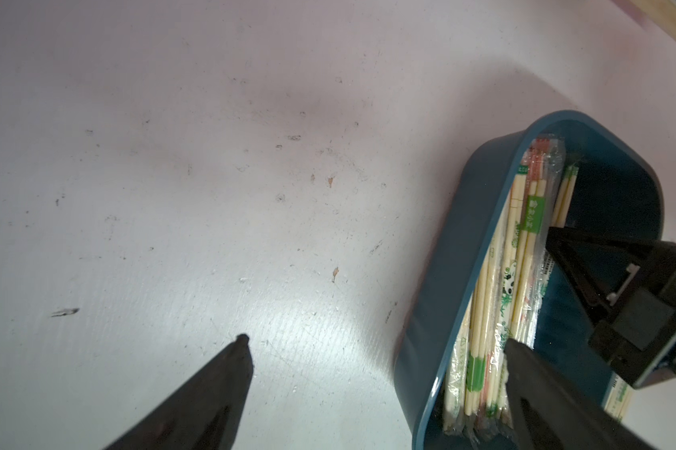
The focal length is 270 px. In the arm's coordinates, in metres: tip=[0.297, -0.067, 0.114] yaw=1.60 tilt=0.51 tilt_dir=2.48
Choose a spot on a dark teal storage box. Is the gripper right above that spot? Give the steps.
Dark teal storage box: pixel (617, 206)
Where the gripper would land: (325, 271)
Offset right in the image ≈ 0.246 m
Offset up in the image ≈ 0.039 m
Image right, in the arm's axes = (cos(yaw), sin(yaw)) = (cos(1.60), sin(1.60)) = (-0.029, 1.000)
Image up, in the arm's axes = (-sin(yaw), cos(yaw)) = (-1.000, -0.029)
Move = offset right × image right + offset up × image up = 0.246 × (-0.029, 1.000) + 0.039 × (-1.000, -0.029) = (-0.046, 0.245) m
Target = tip + move = (0.297, -0.067) + (-0.046, 0.245) = (0.251, 0.178) m
Distance to move = √((-0.046)² + 0.245²) = 0.249 m
Lined up (within 0.02 m)? 0.249 ≥ 0.02, so no
